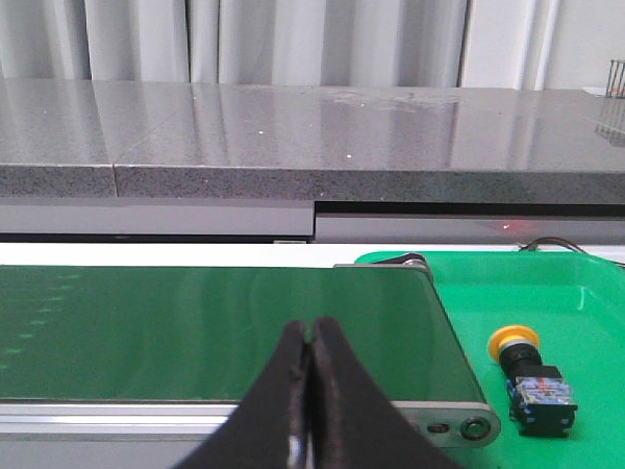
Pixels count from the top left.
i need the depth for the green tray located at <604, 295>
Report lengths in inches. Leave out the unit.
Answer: 19.1
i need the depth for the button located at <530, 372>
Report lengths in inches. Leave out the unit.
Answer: 14.2
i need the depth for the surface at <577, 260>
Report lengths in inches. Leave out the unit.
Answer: 20.1
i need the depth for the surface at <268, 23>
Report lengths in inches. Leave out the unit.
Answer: 42.8
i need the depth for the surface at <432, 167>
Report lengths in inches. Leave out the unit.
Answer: 22.9
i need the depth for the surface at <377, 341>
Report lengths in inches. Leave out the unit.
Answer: 12.9
